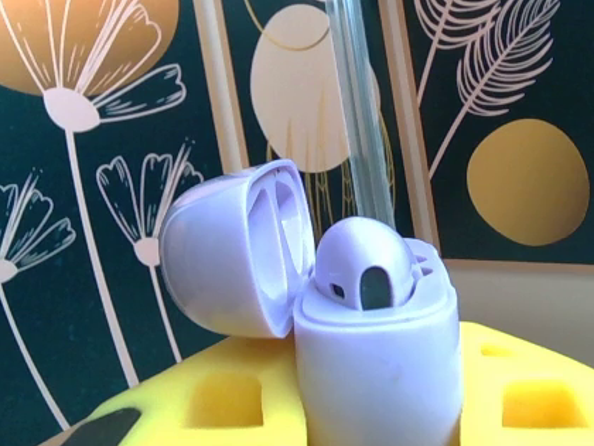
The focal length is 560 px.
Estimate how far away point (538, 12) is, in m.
0.734
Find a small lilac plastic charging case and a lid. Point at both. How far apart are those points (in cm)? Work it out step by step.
Small lilac plastic charging case: pixel (379, 375), depth ≈ 6.0 cm
Lid: pixel (235, 239), depth ≈ 6.8 cm
Difference across the image ≈ 2.2 cm
Depth difference = 6.8 - 6.0 = 0.8 cm
Straight-line distance = √(difference across the image² + depth difference²) = √(2.2² + 0.8²) = 2.3 cm
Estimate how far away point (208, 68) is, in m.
0.689
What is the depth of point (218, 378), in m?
0.070
